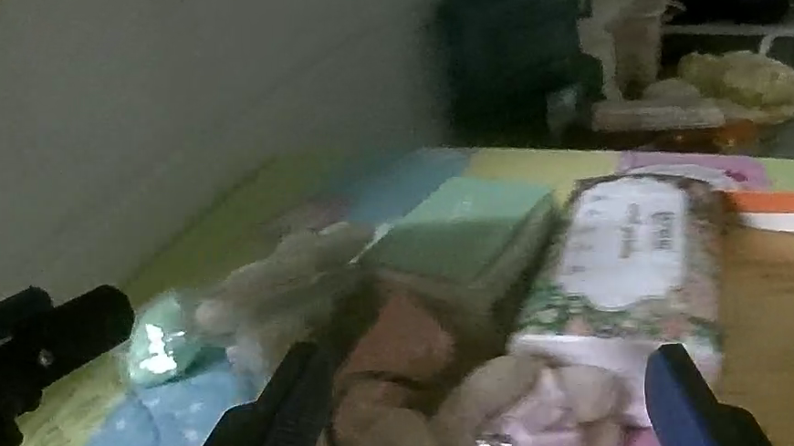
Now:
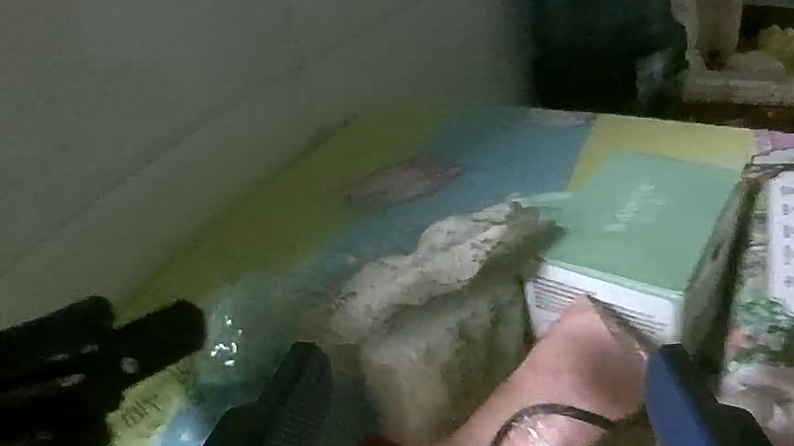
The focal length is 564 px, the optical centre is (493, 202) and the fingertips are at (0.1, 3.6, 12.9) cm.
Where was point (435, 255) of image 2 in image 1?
[284, 261]
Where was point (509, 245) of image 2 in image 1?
[343, 252]
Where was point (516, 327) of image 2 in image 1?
[357, 316]
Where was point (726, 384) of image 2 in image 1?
[512, 352]
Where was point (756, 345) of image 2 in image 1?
[530, 319]
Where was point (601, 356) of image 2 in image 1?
[411, 334]
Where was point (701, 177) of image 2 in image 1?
[514, 192]
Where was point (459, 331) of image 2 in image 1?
[308, 319]
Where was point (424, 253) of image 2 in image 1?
[276, 259]
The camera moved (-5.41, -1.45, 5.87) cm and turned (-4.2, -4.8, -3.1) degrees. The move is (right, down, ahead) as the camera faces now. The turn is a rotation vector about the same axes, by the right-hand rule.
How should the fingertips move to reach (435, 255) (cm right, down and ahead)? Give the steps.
In image 1: (284, 261)
Lens distortion: too large to triangulate
Depth by eye ~ 18.5 cm
Right of the camera = (x - centre x) * depth / focal length = (435 - 493) * 18.5 / 564 = -1.9 cm
Down from the camera = (y - centre y) * depth / focal length = (255 - 202) * 18.5 / 564 = 1.7 cm
Offset = (right, down, depth) - fingertips = (-1.9, 1.7, 18.5) - (0.1, 3.6, 12.9) = (-2.0, -1.9, 5.6) cm
Would closing now pinch that exact spot? no
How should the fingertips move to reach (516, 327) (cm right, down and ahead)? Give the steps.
In image 1: (357, 316)
Lens distortion: small
Corrected for the turn = (357, 316) rotated by (4.2, 4.8, 3.1) degrees = (403, 266)
Shift in x = 403 - 516 = -113 px
Pixels from centre = 403 - 493 = -90 px
Depth = (focal length * move right - pixels from centre * move ahead) / shift = (564 * (-5.41) - (-90) * 5.87) / (-113) = (-3051.24 - (-528.3)) / (-113) = -2522.94 / (-113) = 22.3 cm
Right of the camera = (x - centre x) * depth / focal length = (516 - 493) * 22.3 / 564 = 0.9 cm
Down from the camera = (y - centre y) * depth / focal length = (327 - 202) * 22.3 / 564 = 4.9 cm
Offset = (right, down, depth) - fingertips = (0.9, 4.9, 22.3) - (0.1, 3.6, 12.9) = (0.8, 1.3, 9.4) cm
Would closing now pinch that exact spot? no
